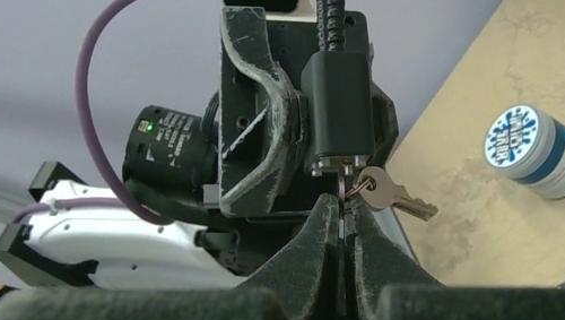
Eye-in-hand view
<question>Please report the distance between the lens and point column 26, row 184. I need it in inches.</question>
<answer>I'd estimate 29.6 inches.</answer>
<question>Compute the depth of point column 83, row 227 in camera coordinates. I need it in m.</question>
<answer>Looks like 0.422 metres.</answer>
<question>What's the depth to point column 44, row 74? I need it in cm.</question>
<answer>Somewhere near 67.0 centimetres.</answer>
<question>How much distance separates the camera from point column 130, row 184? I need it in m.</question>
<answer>0.316 metres or so.</answer>
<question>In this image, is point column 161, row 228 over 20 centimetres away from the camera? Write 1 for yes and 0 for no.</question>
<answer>1</answer>
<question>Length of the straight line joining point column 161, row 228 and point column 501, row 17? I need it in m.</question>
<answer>About 0.492 metres.</answer>
